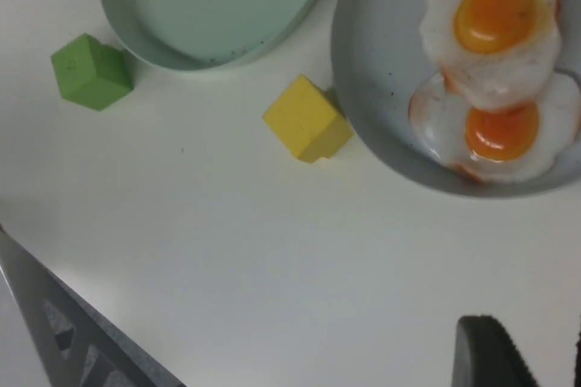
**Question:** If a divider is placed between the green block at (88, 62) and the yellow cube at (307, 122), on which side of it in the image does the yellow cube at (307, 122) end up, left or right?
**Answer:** right

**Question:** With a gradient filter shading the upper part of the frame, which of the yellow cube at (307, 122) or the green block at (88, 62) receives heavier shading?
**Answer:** the green block

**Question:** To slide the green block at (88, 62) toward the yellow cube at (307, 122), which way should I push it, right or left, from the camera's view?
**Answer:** right

